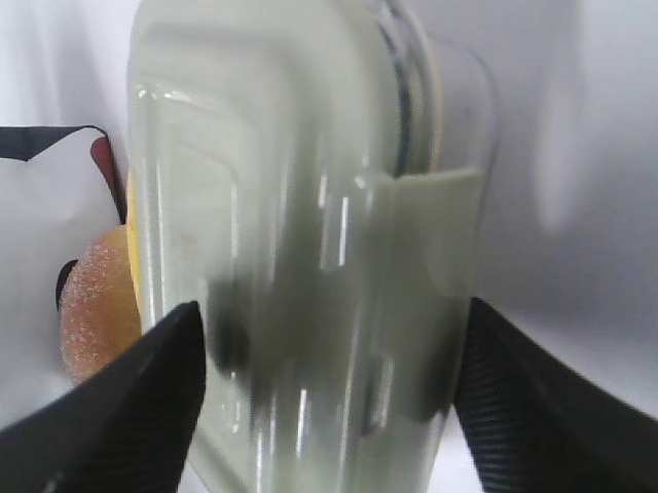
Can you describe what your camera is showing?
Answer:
A pale green, box-like object sits between two dark gripper fingers, with a reddish-orange rounded item to its left and a pale grey surface around it.
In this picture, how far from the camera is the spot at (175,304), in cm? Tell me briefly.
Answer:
The spot at (175,304) sits 13.9 cm from the camera.
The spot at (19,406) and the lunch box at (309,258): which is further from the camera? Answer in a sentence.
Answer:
Of the two, the spot at (19,406) and the lunch box at (309,258), the farther is the spot at (19,406).
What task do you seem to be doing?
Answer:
Gripping a box-like object
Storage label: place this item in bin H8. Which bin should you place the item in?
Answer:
Bin H8
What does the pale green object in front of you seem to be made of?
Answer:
It seems to be made of smooth plastic.
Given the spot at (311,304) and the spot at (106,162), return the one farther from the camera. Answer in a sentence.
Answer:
Of the spot at (311,304) and the spot at (106,162), the one with the larger depth is the spot at (106,162).
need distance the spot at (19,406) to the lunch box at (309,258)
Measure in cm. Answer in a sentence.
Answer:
The direct distance between the spot at (19,406) and the lunch box at (309,258) works out to 27.6 cm.
